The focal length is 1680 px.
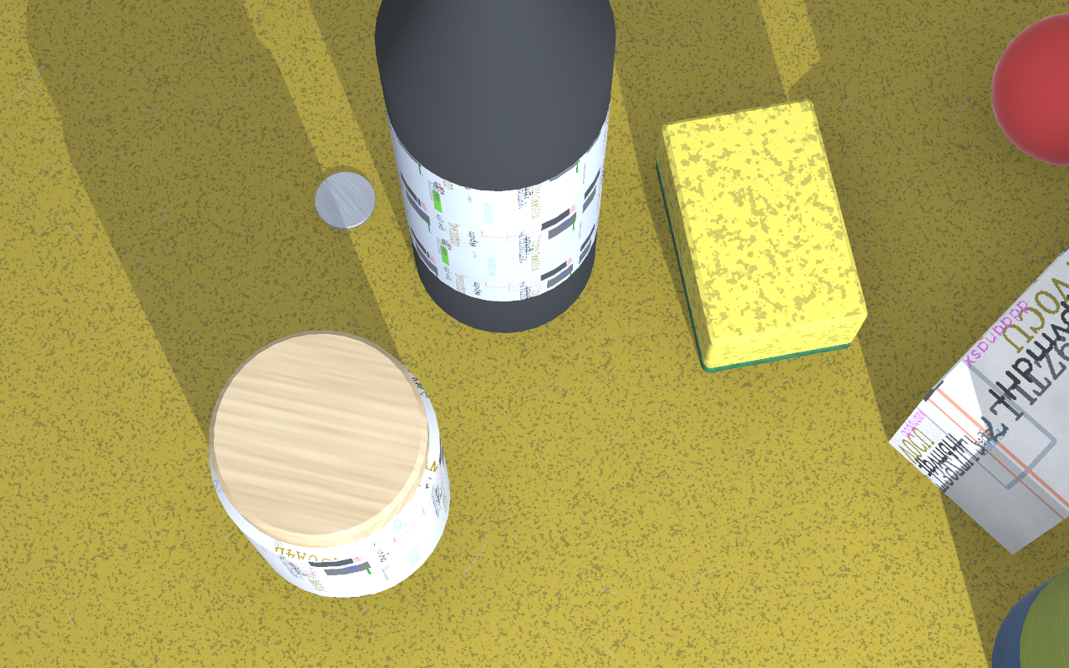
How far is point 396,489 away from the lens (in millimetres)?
567

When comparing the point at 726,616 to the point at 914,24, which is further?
the point at 914,24

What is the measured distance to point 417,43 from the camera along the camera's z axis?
50.2 cm

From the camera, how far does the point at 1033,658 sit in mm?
598

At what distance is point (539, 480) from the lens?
2.217 feet

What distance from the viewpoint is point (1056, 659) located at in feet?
1.879

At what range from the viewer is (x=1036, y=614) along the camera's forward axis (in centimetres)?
60.4

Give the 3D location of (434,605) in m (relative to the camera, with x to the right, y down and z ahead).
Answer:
(-0.039, 0.107, 0.660)

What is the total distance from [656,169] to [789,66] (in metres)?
0.077

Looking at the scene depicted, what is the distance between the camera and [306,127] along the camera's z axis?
0.724 meters

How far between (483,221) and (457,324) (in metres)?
0.123

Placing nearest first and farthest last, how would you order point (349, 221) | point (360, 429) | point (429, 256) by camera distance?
point (360, 429) < point (429, 256) < point (349, 221)

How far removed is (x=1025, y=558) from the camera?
2.186ft

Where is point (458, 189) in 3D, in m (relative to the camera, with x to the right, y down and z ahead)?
(-0.025, -0.048, 0.557)

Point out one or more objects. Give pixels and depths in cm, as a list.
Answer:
- coin (345,200): 71.1 cm
- sponge (759,235): 66.6 cm

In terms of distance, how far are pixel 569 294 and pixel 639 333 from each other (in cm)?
3.6

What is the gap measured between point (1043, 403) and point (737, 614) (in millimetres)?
145

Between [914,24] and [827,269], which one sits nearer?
[827,269]
